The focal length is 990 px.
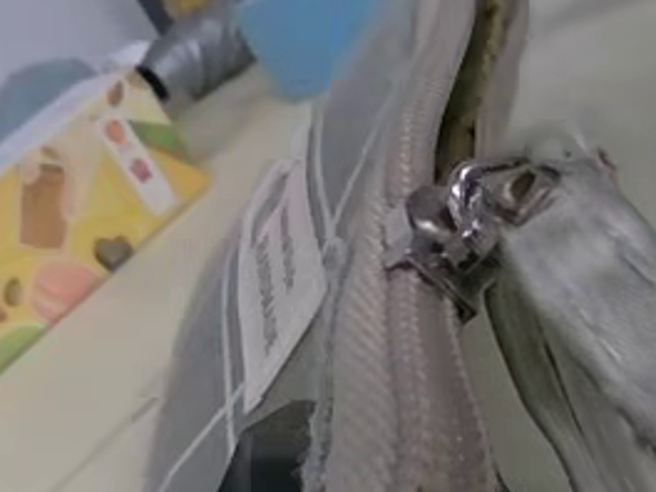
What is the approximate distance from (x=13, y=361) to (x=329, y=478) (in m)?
0.345

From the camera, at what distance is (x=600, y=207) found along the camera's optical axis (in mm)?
72

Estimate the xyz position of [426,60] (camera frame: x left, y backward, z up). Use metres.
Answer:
(-0.010, -0.104, 0.019)

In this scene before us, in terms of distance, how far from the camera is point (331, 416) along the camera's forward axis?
2.65 inches

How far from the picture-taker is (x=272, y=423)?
0.281 ft

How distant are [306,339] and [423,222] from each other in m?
0.049

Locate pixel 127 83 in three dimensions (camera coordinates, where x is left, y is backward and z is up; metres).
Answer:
(0.084, -0.413, 0.067)

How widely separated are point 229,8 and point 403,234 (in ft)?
1.663

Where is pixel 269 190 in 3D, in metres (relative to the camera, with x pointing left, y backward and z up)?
(0.010, -0.166, 0.009)

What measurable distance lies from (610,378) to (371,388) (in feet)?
0.051

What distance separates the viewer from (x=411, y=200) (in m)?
0.080

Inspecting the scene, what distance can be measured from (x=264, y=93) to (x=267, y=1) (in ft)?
0.230

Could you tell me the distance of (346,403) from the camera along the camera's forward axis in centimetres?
6.7

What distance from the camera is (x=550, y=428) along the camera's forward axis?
0.090 metres

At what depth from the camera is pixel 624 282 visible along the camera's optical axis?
0.068 m

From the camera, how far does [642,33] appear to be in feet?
1.034

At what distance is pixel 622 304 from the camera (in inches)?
2.65
